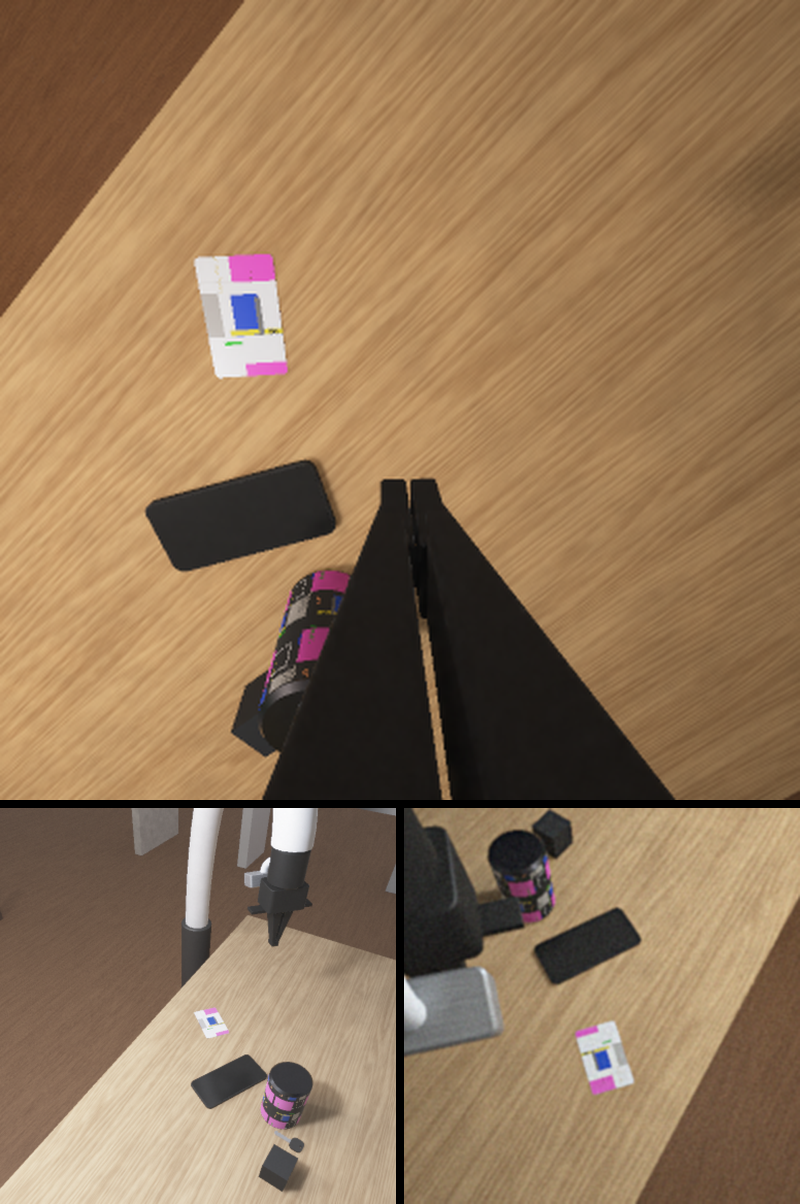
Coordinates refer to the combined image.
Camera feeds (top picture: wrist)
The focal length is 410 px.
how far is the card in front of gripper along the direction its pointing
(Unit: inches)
8.5 inches
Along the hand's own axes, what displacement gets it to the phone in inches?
4.7 inches to the left / 5.2 inches down / 8.2 inches forward
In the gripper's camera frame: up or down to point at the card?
up
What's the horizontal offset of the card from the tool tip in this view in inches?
4.1 inches to the left
